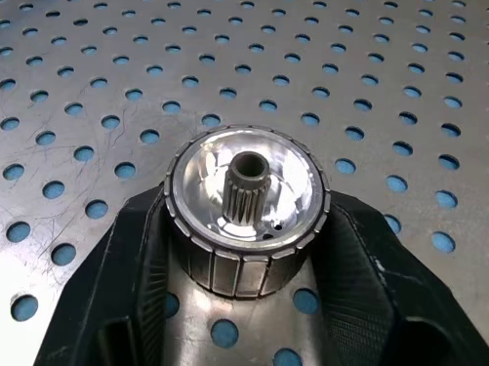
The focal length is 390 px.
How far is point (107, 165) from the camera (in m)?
0.118
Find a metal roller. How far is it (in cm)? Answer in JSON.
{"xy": [248, 192], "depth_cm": 8.1}
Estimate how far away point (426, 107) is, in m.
0.135
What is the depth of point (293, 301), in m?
0.092
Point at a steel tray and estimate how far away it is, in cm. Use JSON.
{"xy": [31, 70], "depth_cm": 14.7}
